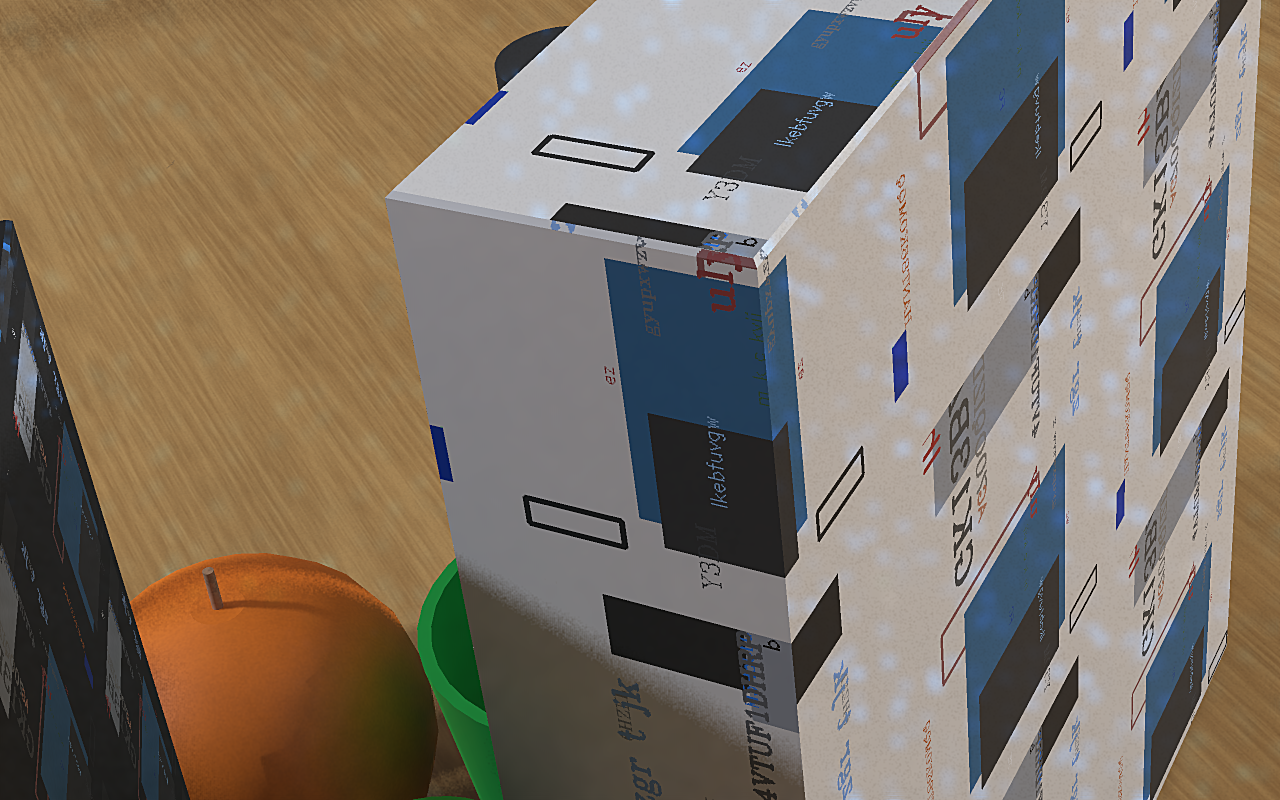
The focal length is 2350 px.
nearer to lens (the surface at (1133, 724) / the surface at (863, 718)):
the surface at (863, 718)
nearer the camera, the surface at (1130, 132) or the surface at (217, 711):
the surface at (1130, 132)
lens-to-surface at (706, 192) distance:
291 millimeters
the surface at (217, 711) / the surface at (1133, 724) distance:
196 millimeters
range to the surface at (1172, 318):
465 millimeters
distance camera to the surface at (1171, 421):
481 millimeters
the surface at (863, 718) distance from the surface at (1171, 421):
162 millimeters
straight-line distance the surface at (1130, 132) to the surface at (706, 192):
144 millimeters
